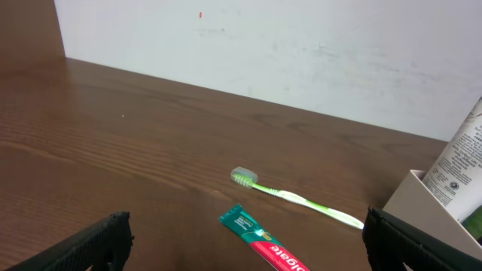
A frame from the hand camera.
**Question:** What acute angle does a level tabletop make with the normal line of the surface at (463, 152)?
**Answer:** about 6 degrees

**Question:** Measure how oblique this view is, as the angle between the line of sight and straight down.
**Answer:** about 58 degrees

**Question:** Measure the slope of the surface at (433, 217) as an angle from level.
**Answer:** about 89 degrees

